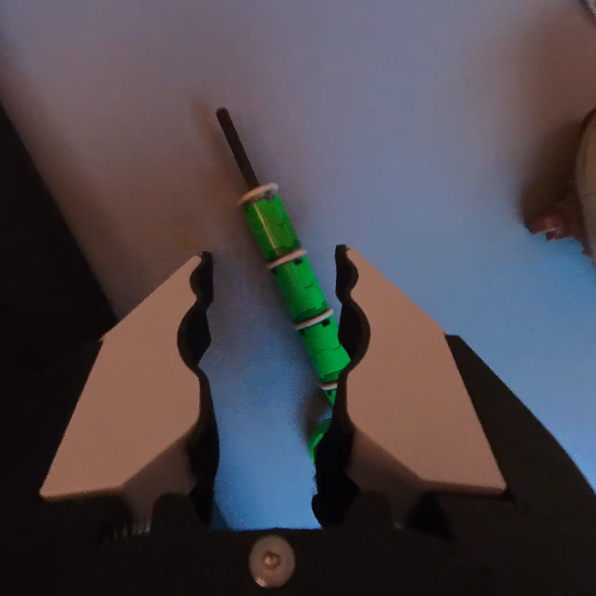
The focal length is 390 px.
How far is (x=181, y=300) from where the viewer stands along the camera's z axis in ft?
0.344

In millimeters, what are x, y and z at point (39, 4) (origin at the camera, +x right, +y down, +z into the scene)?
(-100, -113, 142)

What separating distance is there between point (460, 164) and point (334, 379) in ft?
0.379

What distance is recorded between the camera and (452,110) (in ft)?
0.602

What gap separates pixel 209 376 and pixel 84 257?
0.067 meters

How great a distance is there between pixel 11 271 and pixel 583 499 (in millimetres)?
155

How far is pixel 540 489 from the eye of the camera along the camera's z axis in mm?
65

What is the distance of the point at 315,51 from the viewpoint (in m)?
0.168

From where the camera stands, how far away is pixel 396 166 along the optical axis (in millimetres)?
177

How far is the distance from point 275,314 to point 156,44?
0.120m

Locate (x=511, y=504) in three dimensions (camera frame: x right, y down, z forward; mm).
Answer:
(32, 32, 63)

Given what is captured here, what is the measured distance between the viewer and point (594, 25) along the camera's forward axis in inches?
7.96

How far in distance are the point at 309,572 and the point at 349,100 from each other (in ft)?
0.570

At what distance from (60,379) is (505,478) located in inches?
3.37

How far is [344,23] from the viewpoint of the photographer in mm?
171

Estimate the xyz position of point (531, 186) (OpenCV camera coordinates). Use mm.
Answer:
(111, -54, 193)

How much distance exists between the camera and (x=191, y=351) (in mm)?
101

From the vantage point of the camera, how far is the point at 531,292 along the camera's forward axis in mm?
193
